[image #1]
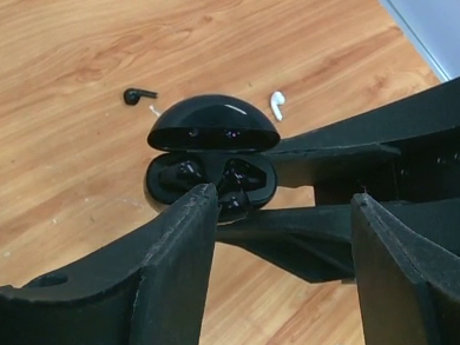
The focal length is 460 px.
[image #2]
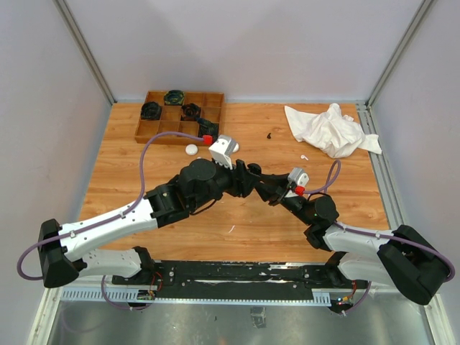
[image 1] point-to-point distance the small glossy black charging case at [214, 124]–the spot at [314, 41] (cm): 43.0
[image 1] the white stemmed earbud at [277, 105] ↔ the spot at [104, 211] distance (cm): 21.0
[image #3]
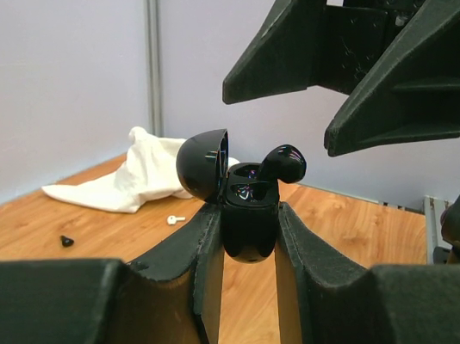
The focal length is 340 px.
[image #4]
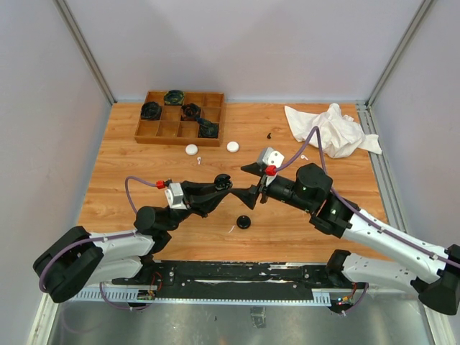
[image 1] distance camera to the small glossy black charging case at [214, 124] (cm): 16.0
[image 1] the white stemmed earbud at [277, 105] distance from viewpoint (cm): 49.4
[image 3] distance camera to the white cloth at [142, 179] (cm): 64.2
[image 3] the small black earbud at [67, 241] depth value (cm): 52.9
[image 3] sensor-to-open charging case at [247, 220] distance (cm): 11.2
